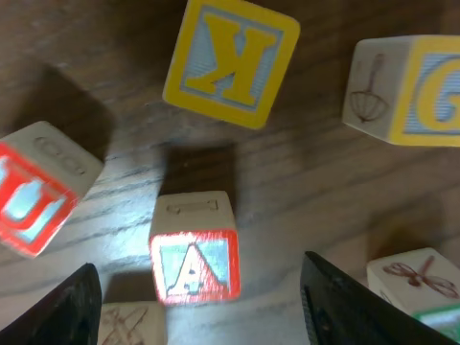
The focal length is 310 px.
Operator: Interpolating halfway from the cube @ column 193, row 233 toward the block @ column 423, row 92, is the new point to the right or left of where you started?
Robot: Right.
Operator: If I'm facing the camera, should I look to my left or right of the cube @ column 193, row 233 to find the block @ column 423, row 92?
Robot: Left.
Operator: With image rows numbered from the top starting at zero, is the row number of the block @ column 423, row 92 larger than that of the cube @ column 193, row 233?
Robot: No.
